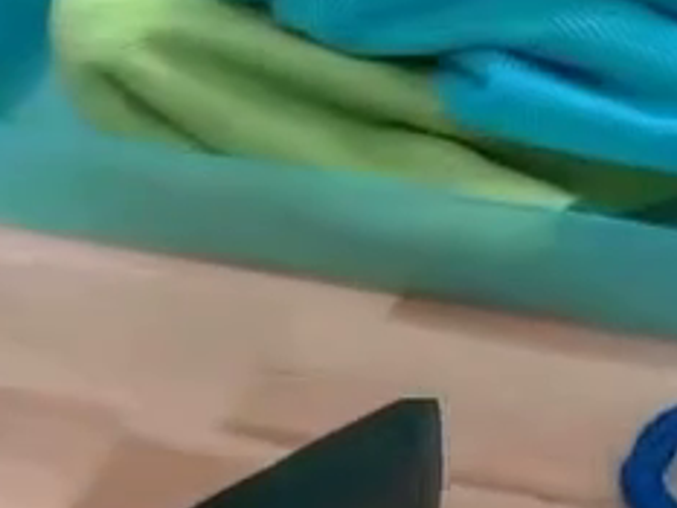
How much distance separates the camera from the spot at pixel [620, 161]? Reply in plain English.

The spot at pixel [620, 161] has a depth from the camera of 0.245 metres.

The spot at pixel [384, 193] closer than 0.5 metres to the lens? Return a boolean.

True

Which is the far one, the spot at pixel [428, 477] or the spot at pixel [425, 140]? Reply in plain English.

Checking the spot at pixel [428, 477] against the spot at pixel [425, 140], the farther from the camera turns out to be the spot at pixel [425, 140].

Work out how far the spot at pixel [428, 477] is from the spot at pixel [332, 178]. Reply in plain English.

Measured point to point, the spot at pixel [428, 477] and the spot at pixel [332, 178] are 0.145 metres apart.

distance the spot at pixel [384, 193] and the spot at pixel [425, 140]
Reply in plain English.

In the real scene, the spot at pixel [384, 193] and the spot at pixel [425, 140] are separated by 0.043 metres, point to point.

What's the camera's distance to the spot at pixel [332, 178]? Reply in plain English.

From the lens, the spot at pixel [332, 178] is about 0.240 metres away.

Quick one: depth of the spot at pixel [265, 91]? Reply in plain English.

The camera sees the spot at pixel [265, 91] at a depth of 0.285 metres.

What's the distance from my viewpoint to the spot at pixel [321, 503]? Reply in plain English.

The camera is separated from the spot at pixel [321, 503] by 0.078 metres.

